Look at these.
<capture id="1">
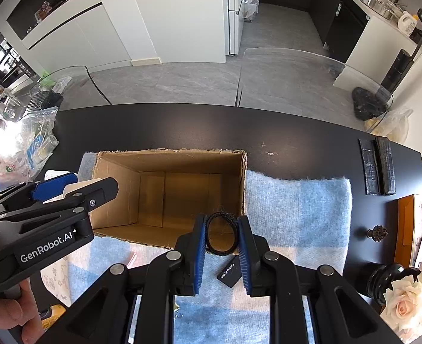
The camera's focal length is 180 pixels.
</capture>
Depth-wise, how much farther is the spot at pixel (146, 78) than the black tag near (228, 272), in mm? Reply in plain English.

Around 1137 millimeters deeper.

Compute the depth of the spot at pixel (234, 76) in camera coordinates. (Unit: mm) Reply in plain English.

It's roughly 1315 millimeters from the lens.

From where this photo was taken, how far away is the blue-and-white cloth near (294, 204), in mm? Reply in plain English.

Depth: 295 millimeters.

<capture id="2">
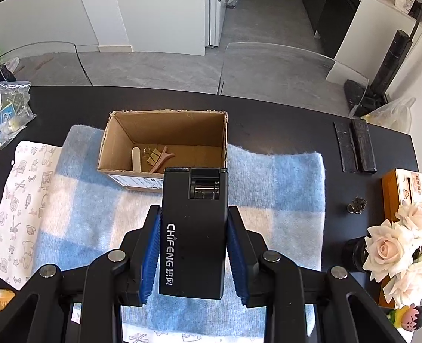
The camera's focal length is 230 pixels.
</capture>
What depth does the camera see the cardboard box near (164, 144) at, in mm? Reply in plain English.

Looks like 469 millimeters.

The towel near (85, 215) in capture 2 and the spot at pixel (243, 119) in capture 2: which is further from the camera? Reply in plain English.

My answer is the spot at pixel (243, 119) in capture 2.

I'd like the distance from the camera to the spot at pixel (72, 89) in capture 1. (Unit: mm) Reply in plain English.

The spot at pixel (72, 89) in capture 1 sits about 1569 millimeters away.

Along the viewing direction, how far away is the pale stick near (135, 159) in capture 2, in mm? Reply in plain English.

450 millimeters or so.

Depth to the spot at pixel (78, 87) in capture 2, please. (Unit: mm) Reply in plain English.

568 millimeters, roughly.

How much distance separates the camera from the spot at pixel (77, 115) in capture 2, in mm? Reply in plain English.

It's roughly 532 millimeters from the lens.

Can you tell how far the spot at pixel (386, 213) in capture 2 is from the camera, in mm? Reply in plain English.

460 millimeters.

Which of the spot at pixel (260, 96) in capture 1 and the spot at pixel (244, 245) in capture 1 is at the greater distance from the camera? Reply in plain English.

The spot at pixel (260, 96) in capture 1, it's more distant.

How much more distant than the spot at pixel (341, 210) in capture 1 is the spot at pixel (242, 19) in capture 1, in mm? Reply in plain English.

1036 millimeters.

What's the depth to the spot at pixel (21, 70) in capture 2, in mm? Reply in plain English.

Roughly 1447 millimeters.

